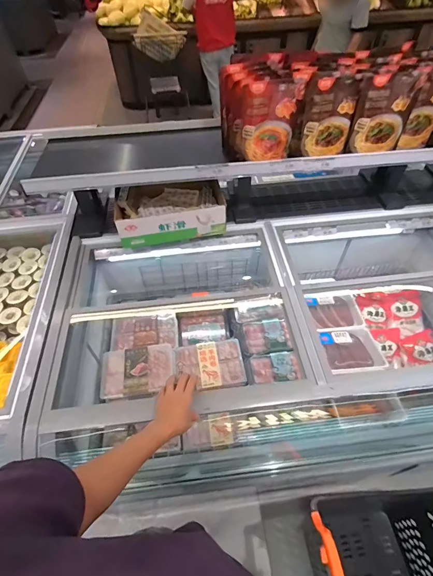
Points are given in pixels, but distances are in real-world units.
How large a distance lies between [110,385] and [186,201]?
715mm

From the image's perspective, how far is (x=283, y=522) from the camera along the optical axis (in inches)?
51.41

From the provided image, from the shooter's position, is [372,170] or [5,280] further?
[5,280]

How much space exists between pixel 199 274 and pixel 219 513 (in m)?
0.998

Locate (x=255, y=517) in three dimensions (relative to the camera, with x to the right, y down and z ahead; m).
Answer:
(0.164, 0.965, 1.310)

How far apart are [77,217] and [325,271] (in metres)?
1.046

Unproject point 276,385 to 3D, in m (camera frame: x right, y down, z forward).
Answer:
(0.155, 0.251, 0.803)

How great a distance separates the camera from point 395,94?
2.879 ft

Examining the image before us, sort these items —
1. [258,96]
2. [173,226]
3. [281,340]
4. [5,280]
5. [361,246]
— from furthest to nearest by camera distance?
[5,280] → [361,246] → [281,340] → [173,226] → [258,96]

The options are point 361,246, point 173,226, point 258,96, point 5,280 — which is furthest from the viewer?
point 5,280

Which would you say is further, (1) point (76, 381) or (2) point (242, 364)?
(2) point (242, 364)

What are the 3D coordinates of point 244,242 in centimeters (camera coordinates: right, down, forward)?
(10.5, -17.4, 118.7)

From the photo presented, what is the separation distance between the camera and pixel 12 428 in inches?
29.52

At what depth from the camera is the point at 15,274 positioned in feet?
5.386

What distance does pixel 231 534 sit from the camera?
1.258 metres

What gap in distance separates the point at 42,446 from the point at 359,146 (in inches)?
47.90

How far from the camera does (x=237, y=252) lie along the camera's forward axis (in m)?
1.233

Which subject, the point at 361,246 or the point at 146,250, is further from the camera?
the point at 361,246

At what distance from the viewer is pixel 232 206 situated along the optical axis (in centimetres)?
117.7

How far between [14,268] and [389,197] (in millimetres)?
1827

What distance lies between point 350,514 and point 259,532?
1.251ft

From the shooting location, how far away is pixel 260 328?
1.221 meters

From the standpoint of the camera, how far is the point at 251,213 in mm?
1209
